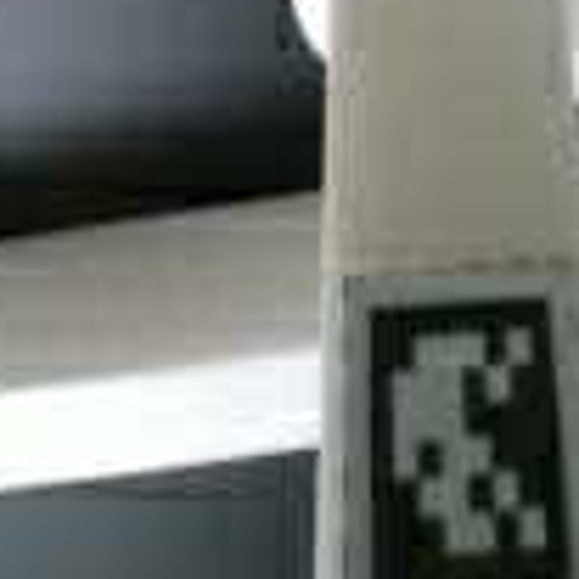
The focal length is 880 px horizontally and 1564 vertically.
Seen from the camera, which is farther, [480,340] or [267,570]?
[267,570]

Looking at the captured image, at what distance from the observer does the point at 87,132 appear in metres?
0.22

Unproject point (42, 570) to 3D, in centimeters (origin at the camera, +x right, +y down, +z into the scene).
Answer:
(-8.0, 5.2, 30.5)

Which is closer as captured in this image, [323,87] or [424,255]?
[424,255]

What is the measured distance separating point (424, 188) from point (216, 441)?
0.13 meters

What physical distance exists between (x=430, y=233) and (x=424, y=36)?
1.5 centimetres

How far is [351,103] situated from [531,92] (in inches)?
0.75

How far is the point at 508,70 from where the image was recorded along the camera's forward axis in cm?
9.2

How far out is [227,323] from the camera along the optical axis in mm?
209

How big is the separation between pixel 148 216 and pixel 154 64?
0.088 ft

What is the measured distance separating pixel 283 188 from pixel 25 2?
0.06 metres

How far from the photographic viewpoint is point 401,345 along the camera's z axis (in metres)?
0.08

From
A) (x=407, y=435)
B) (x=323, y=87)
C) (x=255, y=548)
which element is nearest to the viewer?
(x=407, y=435)

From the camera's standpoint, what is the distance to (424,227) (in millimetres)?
87

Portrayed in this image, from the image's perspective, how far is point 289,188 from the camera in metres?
0.22

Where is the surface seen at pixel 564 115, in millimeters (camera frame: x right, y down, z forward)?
(29, -10, 90)

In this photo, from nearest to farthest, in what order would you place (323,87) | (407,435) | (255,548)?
(407,435)
(323,87)
(255,548)

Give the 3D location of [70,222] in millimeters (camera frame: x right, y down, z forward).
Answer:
(-54, -9, 235)

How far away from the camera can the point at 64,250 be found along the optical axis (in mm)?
232

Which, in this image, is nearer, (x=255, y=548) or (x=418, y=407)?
(x=418, y=407)

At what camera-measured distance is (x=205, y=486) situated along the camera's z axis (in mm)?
277

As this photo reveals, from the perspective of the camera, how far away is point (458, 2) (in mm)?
96

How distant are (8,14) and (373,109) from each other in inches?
5.48
